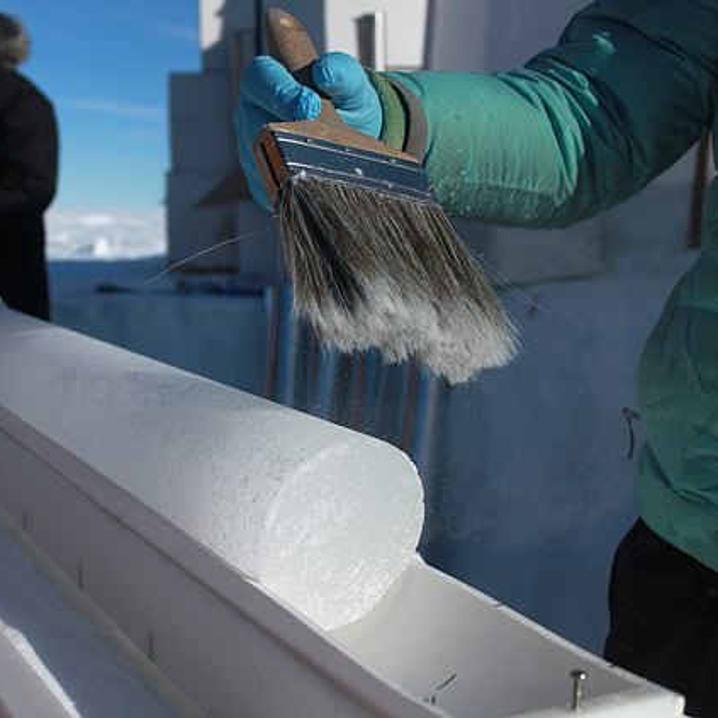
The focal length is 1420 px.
How far is the brush bristles at pixel (389, 279) away from the metal brush ferrule at pixel (338, 165)?
[A] 47 millimeters
[B] 27 millimeters
[C] 80 millimeters
[D] 137 millimeters
[C]
Determine the physical width of the blue latex glove at pixel (299, 104).
[A] 220 millimeters
[B] 100 millimeters
[B]
Need the bigger of the metal brush ferrule and the brush bristles.
[A] the brush bristles
[B] the metal brush ferrule
[A]
What's the depth of the brush bristles in this frame?
[A] 2798 millimeters
[B] 912 millimeters
[C] 1597 millimeters
[B]
Let me know whether the brush bristles exceeds 210 millimeters in width.
[A] No
[B] Yes
[A]
Estimate the distance from the camera to the metal brush ferrule.
[A] 1773 millimeters
[B] 3458 millimeters
[C] 6742 millimeters
[D] 909 millimeters
[D]
Give the depth of the blue latex glove at pixel (299, 104) relative to the camera.
[A] 1616 millimeters
[B] 924 millimeters
[B]
